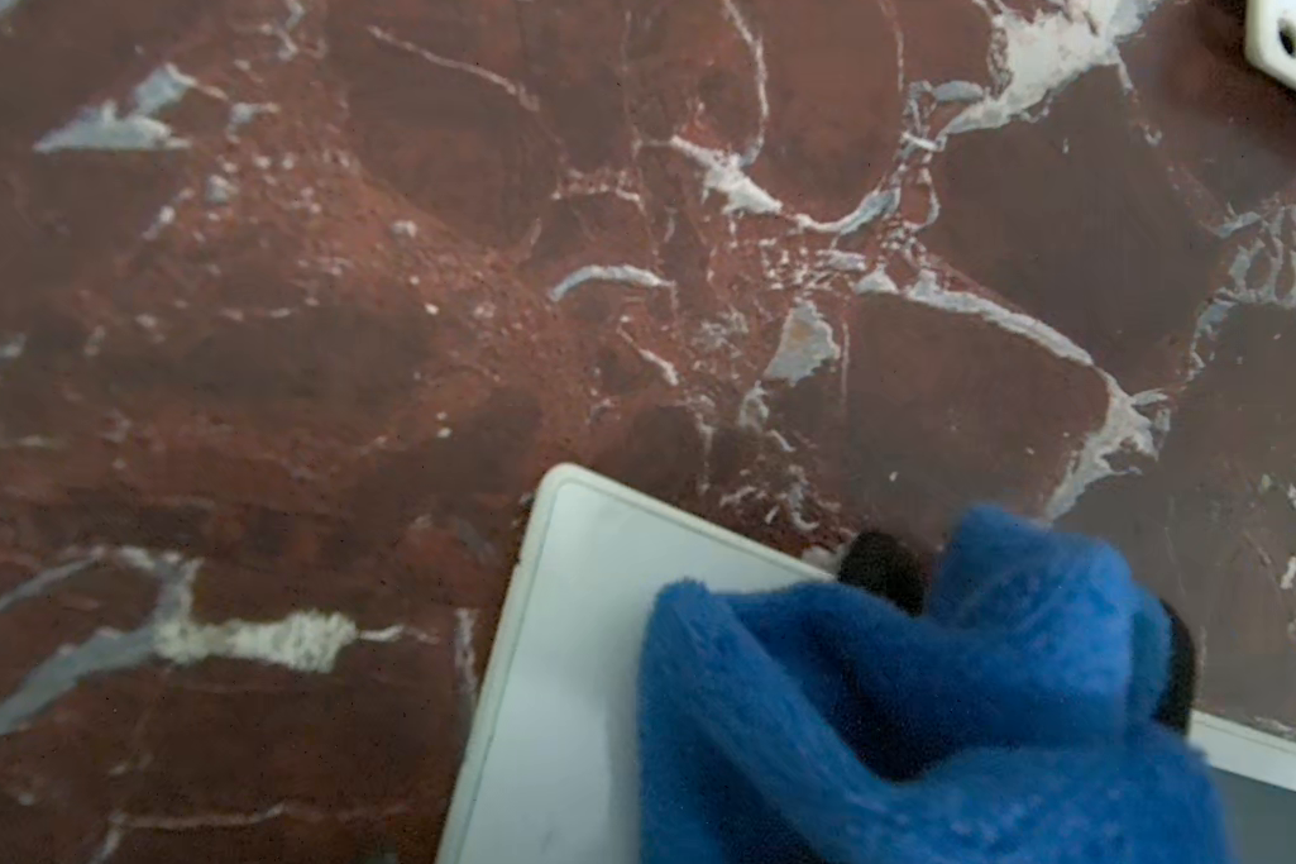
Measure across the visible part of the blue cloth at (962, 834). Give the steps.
Physical size ≈ 5.9 cm
Endpoints: (642, 834), (1225, 834)
Size in the image = 1225 - 642 = 583 px
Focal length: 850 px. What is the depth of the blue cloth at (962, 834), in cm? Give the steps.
Distance = focal length * physical size / size in the image = 850 * 5.9 / 583 = 8.6 cm
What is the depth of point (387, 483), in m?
0.103
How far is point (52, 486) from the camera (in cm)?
8.9
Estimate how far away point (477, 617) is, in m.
0.106
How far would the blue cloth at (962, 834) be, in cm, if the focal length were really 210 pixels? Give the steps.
Distance = focal length * physical size / size in the image = 210 * 5.9 / 583 = 2.1 cm
